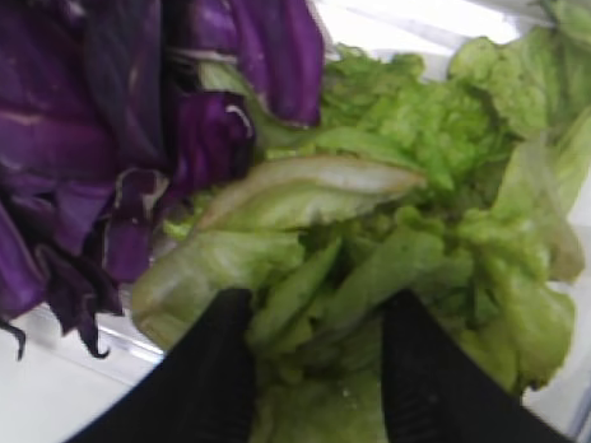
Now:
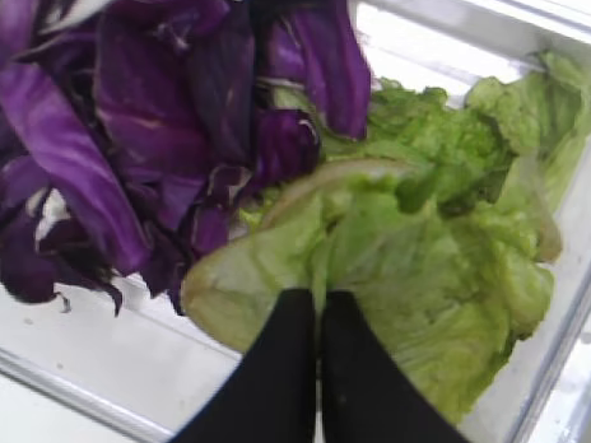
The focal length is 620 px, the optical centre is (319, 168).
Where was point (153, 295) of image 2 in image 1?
[64, 333]
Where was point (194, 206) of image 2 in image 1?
[101, 222]
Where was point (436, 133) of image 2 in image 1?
[410, 115]
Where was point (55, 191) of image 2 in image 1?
out of view
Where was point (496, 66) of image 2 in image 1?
[487, 22]
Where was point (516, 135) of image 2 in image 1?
[516, 112]
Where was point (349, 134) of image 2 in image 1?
[298, 120]
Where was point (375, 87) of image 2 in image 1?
[330, 56]
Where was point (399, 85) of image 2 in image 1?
[361, 53]
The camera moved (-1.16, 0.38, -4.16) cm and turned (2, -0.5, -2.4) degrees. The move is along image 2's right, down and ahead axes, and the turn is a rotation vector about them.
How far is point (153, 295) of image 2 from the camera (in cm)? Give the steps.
Same point in image 1: (64, 333)
Lens distortion: small
With the camera's turn undone = (64, 333) rotated by (-2, 0.5, 2.4) degrees = (61, 345)
Parallax in x = 61 - 153 = -92 px
Pixels from centre = 61 - 319 = -258 px
Depth = (focal length · move right - pixels from centre · move ahead) / parallax = (620 · (-1.16) - (-258) · (-4.16)) / (-92) = (-719.2 - 1073.28) / (-92) = -1792.48 / (-92) = 19.5 cm
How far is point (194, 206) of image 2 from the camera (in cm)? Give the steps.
Same point in image 1: (101, 222)
Lens distortion: small
With the camera's turn undone = (101, 222) rotated by (-2, 0.5, 2.4) degrees = (104, 235)
Parallax in x = 104 - 194 = -90 px
Pixels from centre = 104 - 319 = -215 px
Depth = (focal length · move right - pixels from centre · move ahead) / parallax = (620 · (-1.16) - (-215) · (-4.16)) / (-90) = (-719.2 - 894.4) / (-90) = -1613.6 / (-90) = 17.9 cm
